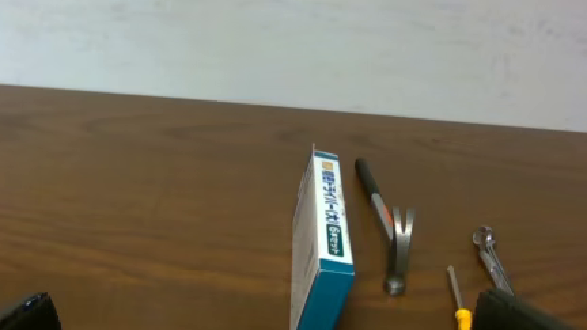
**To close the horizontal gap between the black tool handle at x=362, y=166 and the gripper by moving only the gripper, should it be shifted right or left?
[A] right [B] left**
[A]

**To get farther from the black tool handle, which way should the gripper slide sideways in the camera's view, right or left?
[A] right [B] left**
[B]

